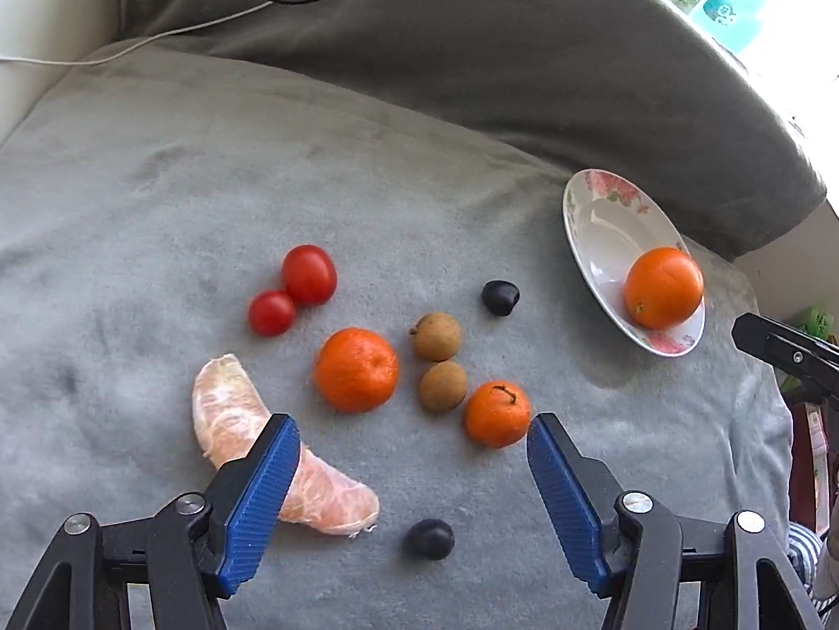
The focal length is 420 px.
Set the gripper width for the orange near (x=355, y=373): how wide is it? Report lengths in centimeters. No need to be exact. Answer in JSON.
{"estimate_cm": 4}

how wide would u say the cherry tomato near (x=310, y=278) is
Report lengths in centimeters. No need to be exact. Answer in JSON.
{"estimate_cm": 3}

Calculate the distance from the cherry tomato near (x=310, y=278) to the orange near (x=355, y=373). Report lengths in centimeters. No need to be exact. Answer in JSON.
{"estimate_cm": 6}

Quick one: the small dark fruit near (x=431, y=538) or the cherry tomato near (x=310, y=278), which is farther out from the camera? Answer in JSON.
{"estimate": "cherry tomato"}

